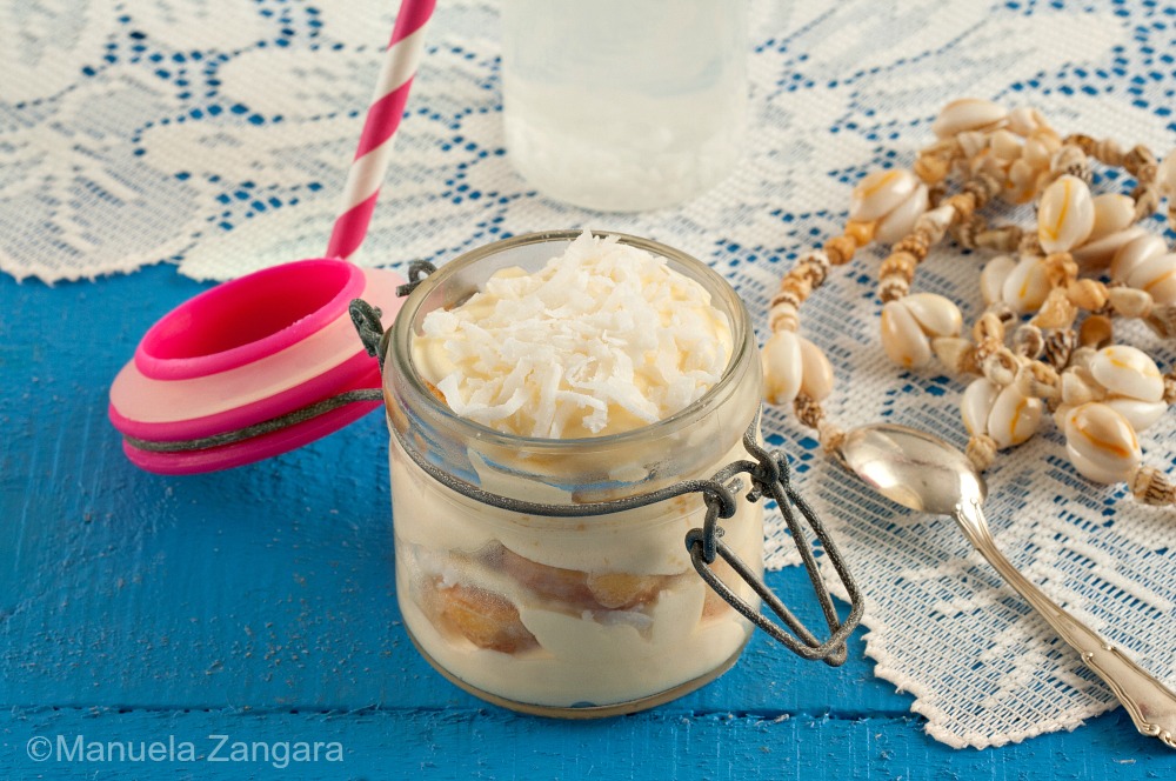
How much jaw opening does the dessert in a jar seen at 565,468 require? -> 6.9 centimetres.
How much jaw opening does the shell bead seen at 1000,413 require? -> 1.3 centimetres.
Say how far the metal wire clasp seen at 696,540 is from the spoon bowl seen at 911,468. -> 8.9 centimetres.
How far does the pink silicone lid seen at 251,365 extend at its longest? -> 7.0 centimetres.
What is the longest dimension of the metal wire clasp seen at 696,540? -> 11.2 centimetres.
